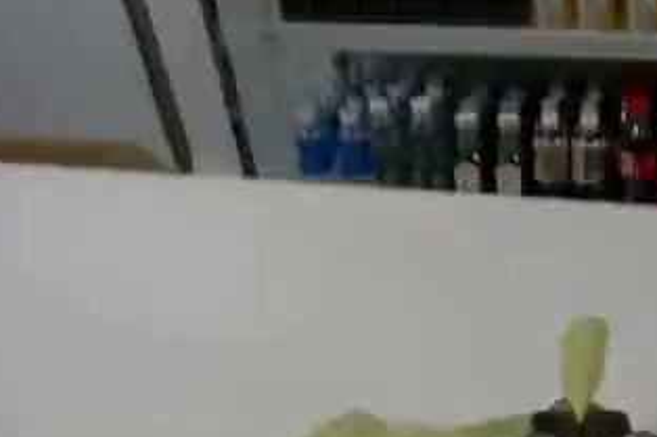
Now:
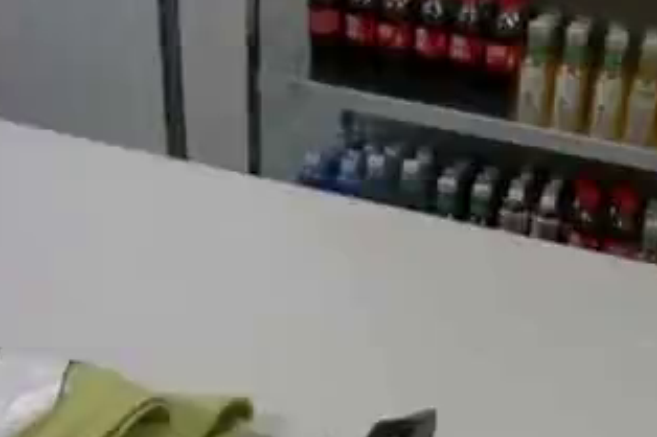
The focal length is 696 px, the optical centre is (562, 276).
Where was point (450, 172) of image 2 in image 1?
[468, 104]
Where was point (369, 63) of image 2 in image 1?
out of view
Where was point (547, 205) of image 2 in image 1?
[588, 126]
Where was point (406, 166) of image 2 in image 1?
[415, 106]
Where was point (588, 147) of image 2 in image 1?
[630, 45]
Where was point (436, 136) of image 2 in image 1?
[446, 63]
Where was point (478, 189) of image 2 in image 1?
[503, 119]
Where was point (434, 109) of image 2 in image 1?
[435, 31]
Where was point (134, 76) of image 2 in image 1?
[108, 53]
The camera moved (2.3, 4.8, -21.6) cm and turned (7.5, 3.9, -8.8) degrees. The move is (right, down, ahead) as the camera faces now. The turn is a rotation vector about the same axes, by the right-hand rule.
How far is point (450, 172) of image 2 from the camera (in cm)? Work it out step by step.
Match in image 1: (468, 104)
Lens distortion: small
Corrected for the turn = (468, 104) rotated by (-7.5, -3.9, 8.8) degrees = (443, 181)
Parallax in y = 181 − 172 = 9 px, too small to triangulate
Depth by eye ≈ 147.1 cm
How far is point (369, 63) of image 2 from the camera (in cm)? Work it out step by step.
Match in image 1: out of view, so can't triangulate
Depth by eye ≈ 137.8 cm
